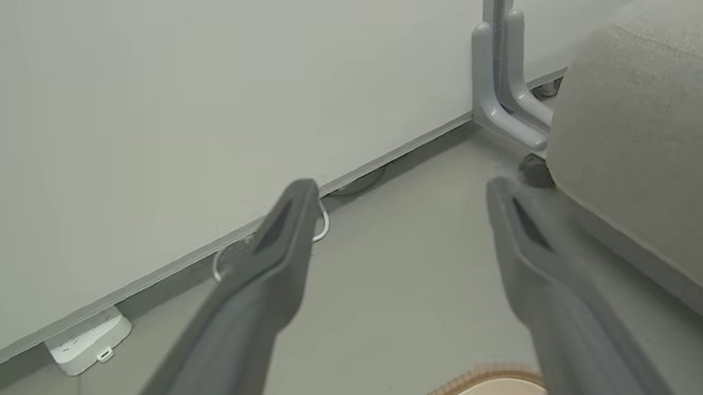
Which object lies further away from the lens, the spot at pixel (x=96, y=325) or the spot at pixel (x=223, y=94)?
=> The spot at pixel (x=96, y=325)
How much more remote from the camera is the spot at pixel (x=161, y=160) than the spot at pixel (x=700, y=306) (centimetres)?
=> Roughly 12.8 centimeters
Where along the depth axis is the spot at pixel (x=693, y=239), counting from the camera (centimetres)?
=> Roughly 40.2 centimeters
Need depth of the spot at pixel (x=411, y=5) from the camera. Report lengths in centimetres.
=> Roughly 61.8 centimeters
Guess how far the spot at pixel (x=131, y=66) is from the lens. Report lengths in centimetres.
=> Roughly 50.3 centimeters
